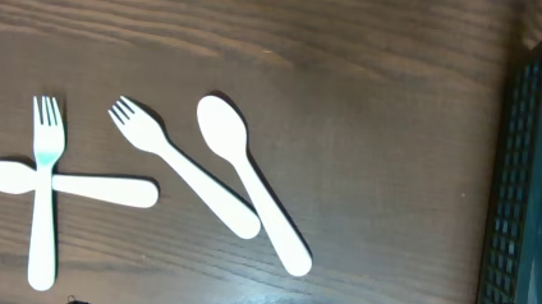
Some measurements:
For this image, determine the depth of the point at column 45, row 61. Approx. 14.4 inches
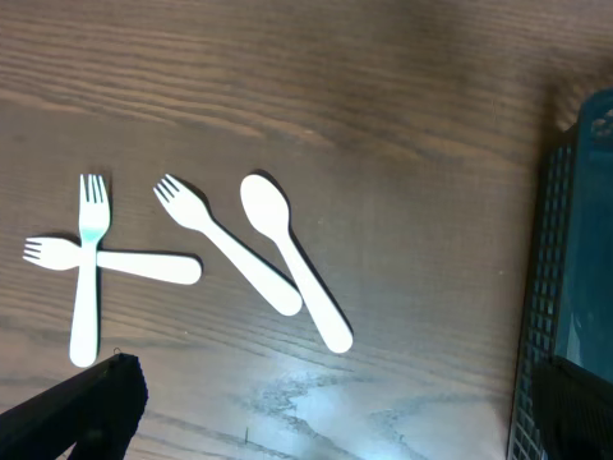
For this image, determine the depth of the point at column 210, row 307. Approx. 13.9 inches
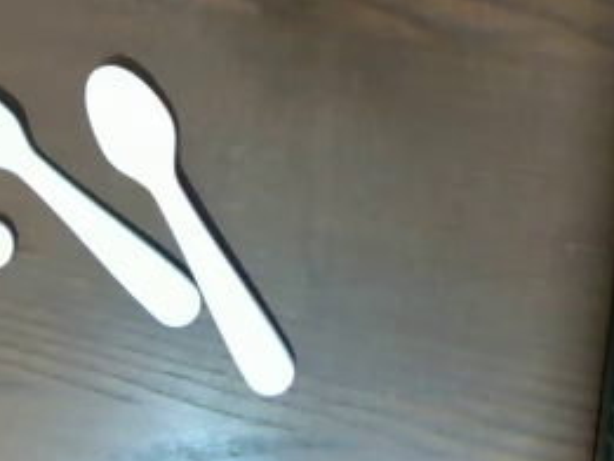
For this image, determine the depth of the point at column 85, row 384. Approx. 13.4 inches
